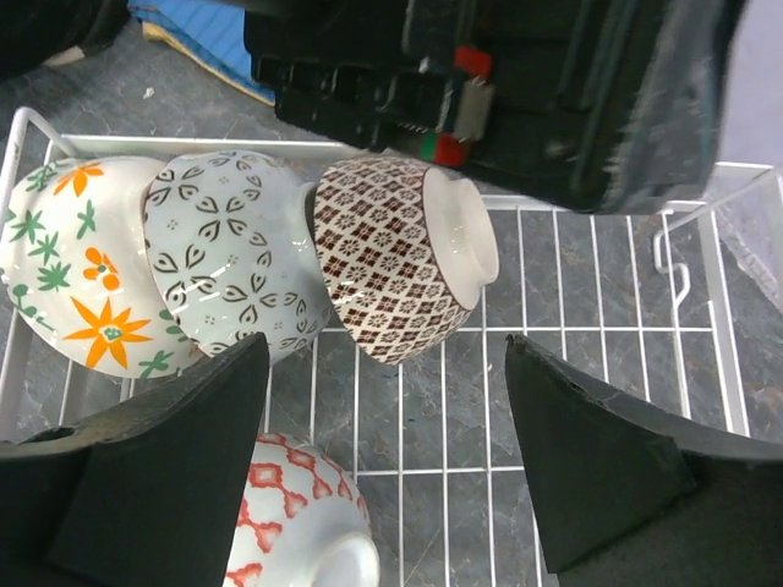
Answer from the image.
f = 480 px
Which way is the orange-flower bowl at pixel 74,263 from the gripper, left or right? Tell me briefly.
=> Left, that's it.
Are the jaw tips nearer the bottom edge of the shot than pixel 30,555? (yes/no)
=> No.
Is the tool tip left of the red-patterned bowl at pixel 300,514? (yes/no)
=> no
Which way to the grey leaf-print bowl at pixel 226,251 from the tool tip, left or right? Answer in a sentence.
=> That's left.
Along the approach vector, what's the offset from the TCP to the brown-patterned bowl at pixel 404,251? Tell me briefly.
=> 6.6 cm from the fingertips.
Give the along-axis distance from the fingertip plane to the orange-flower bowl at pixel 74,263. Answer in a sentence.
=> That'd be 5.4 cm.
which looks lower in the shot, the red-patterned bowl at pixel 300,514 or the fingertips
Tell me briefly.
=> In the shot, the red-patterned bowl at pixel 300,514 appears lower than the fingertips.
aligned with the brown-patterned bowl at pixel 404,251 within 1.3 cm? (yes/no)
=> no
